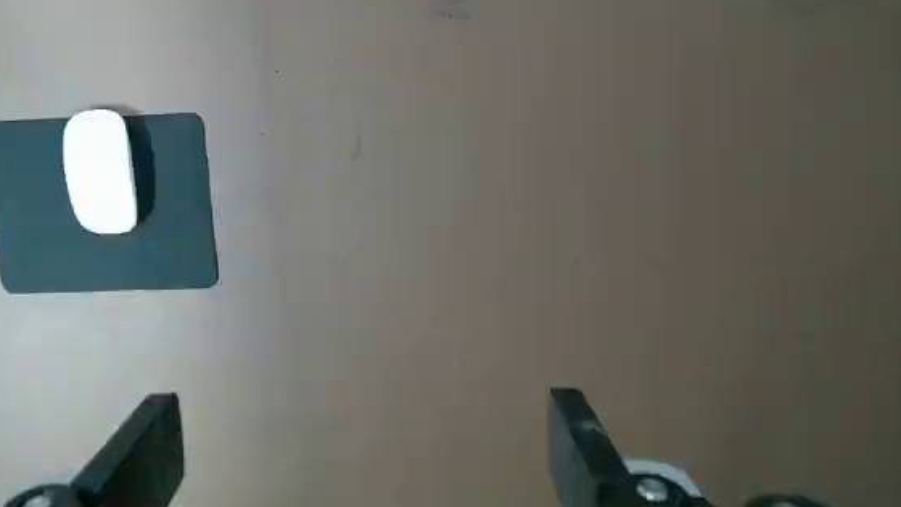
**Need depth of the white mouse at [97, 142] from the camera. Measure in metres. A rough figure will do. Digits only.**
0.55

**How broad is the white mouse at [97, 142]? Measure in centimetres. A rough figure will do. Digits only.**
6

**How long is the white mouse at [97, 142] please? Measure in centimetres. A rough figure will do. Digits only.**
11

